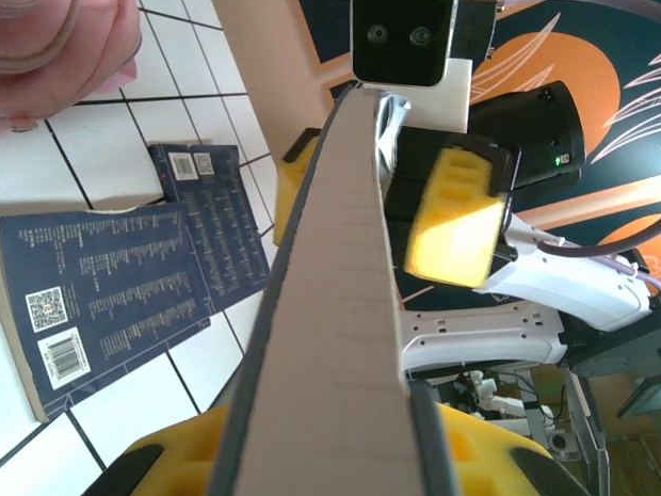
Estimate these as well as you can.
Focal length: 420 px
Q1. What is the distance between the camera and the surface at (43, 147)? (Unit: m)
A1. 0.313 m

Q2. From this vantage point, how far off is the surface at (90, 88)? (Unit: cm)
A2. 27.0 cm

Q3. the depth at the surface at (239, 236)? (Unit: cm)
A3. 51.1 cm

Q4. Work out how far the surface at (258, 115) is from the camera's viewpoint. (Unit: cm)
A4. 70.9 cm

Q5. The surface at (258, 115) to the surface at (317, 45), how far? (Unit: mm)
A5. 154 mm

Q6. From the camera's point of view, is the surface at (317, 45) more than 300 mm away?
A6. yes

